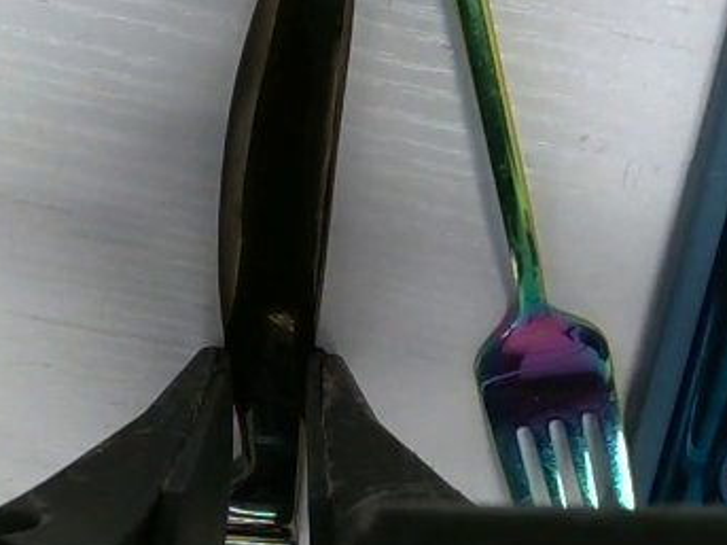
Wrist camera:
> I need to know: is the surface at (647, 314) nearer the camera than the surface at (217, 541) is? Answer yes or no.
No
> how much further is the surface at (213, 395) than the surface at (160, 533) from the cam
43 mm
> How far off is the surface at (647, 314) from the surface at (213, 395)?
75 mm
> In terms of depth, which comes first from the camera: the surface at (639, 3) or the surface at (541, 425)?
The surface at (639, 3)
> Can you tell how far the surface at (30, 302) is from the camera?
139 mm
